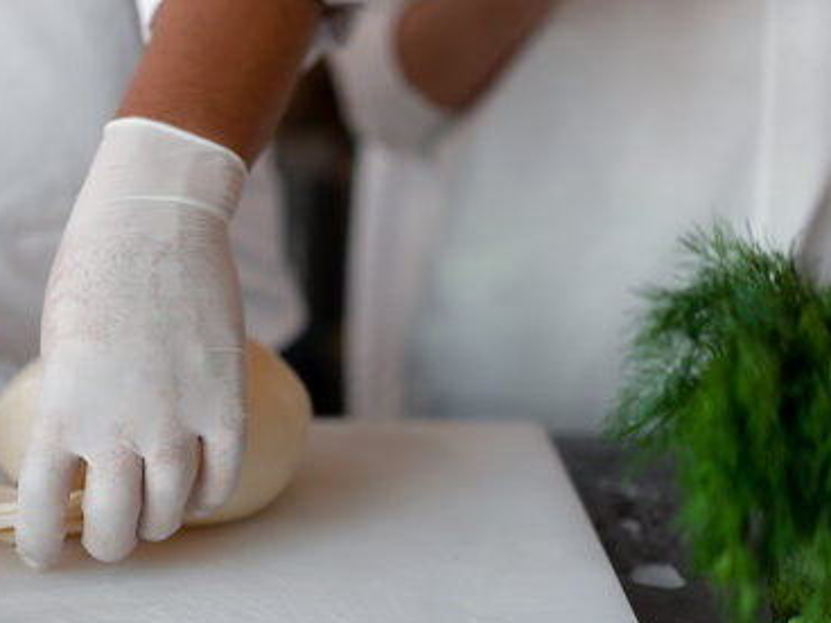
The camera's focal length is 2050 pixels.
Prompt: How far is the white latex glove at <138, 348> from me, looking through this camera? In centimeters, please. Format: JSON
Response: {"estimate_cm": 102}

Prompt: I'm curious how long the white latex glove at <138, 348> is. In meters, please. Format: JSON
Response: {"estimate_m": 0.22}

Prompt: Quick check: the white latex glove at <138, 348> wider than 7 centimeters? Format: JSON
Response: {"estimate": true}

